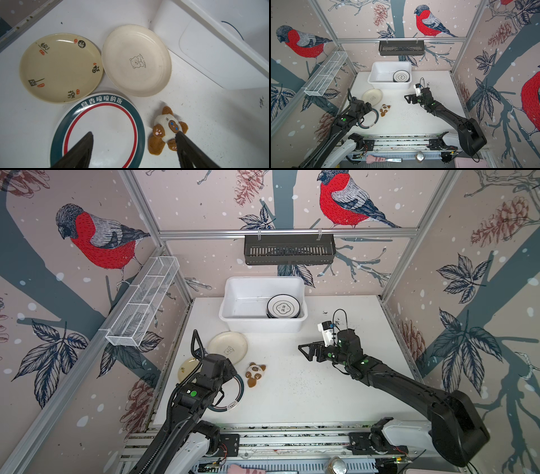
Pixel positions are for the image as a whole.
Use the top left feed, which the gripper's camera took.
### How far left/right must the TCP travel to sit in line with the green-rimmed plate at (x=102, y=128)? A rough figure will do. Say it as you would aloud.
left: seven centimetres

### Does the end effector have to travel left to line up with the cream bear plate at (x=136, y=61)? (Y/N)
N

### Current distance from fingertips to the yellowish plate at (x=61, y=68)? A rough figure will do. Say it as you would aloud.
twenty-one centimetres

### Please say whether the panda toy at (x=167, y=129) lies to the right of the robot's hand. (Y/N)
Y

### how far forward along the approach axis is the green-rimmed plate at (x=102, y=128) relative to the finger tips
A rough figure will do. Say it as you would aloud.
eight centimetres

### in gripper-cam coordinates, is the cream bear plate at (x=136, y=61) an up move or a down move?
up

